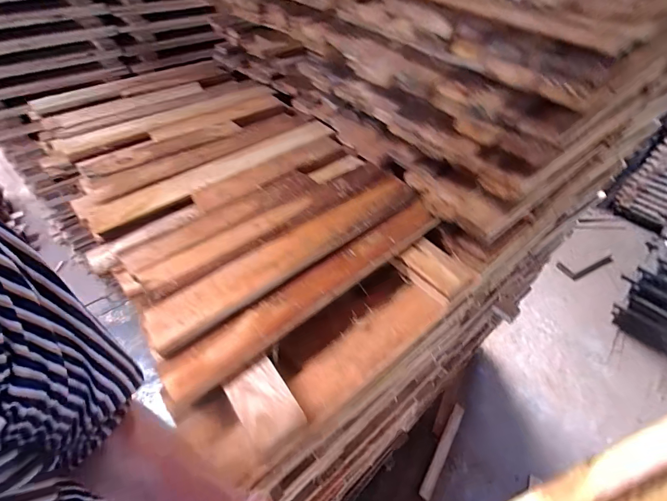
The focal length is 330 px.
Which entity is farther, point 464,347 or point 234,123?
point 464,347

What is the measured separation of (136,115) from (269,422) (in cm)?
76.6

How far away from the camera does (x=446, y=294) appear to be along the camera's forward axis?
1.674 ft

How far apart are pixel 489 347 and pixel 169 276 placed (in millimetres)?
2280

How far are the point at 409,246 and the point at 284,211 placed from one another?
22.2 centimetres

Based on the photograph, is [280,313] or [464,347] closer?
[280,313]

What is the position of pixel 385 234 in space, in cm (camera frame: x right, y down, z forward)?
(8.9, -2.7, 56.2)

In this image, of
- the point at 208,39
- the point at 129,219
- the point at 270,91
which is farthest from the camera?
the point at 208,39

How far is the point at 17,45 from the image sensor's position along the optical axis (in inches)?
44.02

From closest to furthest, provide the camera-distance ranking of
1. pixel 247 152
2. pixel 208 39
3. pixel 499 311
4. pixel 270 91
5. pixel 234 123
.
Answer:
1. pixel 247 152
2. pixel 234 123
3. pixel 270 91
4. pixel 499 311
5. pixel 208 39

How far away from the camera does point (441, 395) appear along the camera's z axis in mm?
1866

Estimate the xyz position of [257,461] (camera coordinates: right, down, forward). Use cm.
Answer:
(-8.6, 23.8, 37.5)

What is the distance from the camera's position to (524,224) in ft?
2.01

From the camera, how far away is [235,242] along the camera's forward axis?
0.51m

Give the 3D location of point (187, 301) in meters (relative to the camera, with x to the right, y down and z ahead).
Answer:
(-0.192, 0.068, 0.437)

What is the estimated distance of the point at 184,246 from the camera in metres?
0.49

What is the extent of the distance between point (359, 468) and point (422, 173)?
2.315ft

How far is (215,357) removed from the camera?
410 mm

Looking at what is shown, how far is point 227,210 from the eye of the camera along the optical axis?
0.56m

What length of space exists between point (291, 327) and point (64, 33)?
1.39 m

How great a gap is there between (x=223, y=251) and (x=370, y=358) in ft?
0.87

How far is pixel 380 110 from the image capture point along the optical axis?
0.62m

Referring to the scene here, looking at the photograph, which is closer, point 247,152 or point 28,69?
point 247,152
